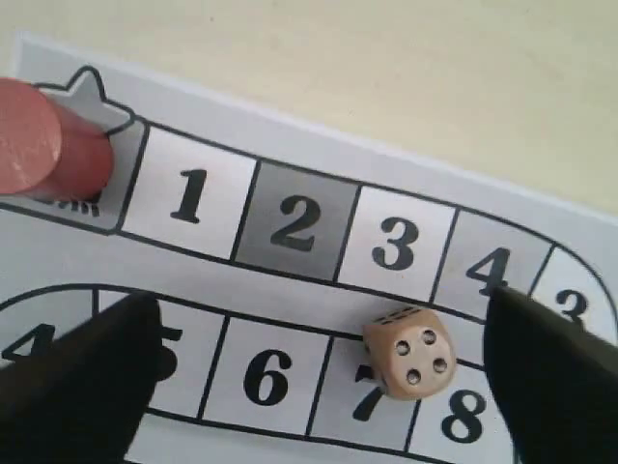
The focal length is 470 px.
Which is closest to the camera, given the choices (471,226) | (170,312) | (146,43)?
(170,312)

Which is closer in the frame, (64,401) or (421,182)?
(64,401)

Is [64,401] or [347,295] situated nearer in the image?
[64,401]

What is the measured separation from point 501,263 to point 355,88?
10.4 centimetres

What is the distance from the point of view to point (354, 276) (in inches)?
8.35

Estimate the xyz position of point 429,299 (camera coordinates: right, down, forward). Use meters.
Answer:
(0.055, 0.039, 0.217)

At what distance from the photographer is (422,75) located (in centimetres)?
21.5

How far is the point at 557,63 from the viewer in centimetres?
22.4

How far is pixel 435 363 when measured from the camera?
0.620 feet

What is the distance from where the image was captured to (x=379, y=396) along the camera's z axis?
21.4cm

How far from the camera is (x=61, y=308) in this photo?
195 millimetres

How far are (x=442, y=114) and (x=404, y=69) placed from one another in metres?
0.027

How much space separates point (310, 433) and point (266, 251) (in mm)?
82

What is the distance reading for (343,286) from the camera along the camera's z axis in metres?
0.212

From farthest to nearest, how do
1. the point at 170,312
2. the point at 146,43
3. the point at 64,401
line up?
the point at 146,43
the point at 170,312
the point at 64,401

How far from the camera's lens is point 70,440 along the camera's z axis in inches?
2.78

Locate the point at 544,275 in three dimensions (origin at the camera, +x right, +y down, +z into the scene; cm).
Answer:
(11.0, 2.9, 22.4)

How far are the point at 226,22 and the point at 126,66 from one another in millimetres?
45

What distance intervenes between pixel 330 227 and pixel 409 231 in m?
0.036

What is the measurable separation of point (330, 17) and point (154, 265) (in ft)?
0.428

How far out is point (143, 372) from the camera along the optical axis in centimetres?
9.6

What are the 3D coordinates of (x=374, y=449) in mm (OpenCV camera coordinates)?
(29, 105, 213)

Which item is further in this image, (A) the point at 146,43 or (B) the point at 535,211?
(B) the point at 535,211
